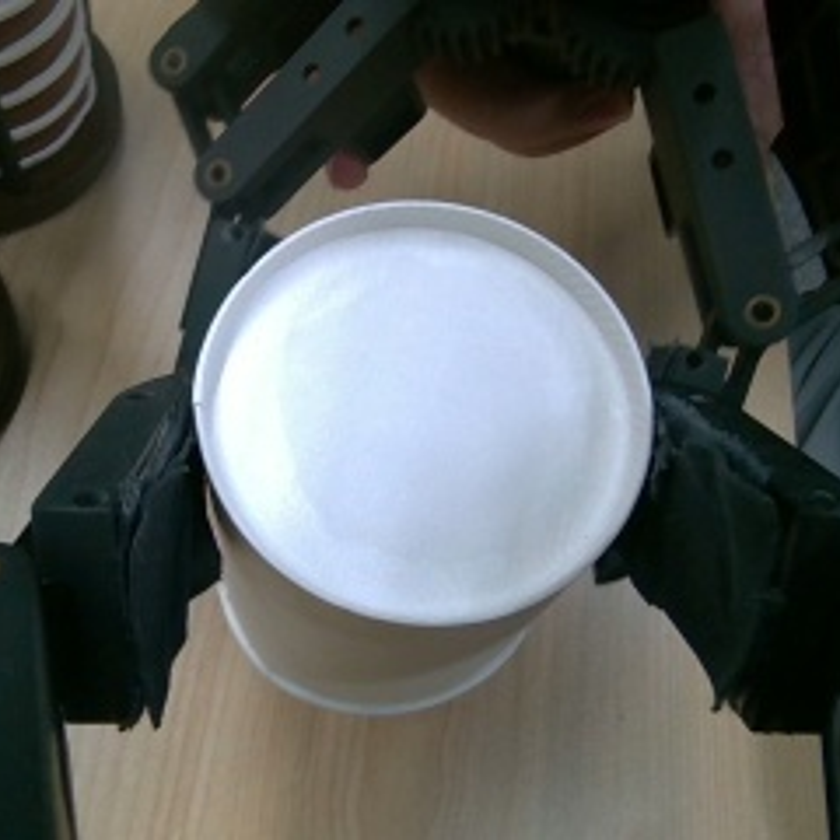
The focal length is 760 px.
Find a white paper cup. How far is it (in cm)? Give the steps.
Position in the image: (421, 393)
Opposite edges: (213, 484), (649, 419)
Size in the image = √((649 − 213)² + (484 − 419)²) = 441 px
Real size ≈ 5.0 cm
Depth = focal length × real size / size in the image = 760 × 5.0 / 441 = 8.6 cm
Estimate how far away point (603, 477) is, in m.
0.09
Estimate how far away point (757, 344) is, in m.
0.12
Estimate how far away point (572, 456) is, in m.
0.09
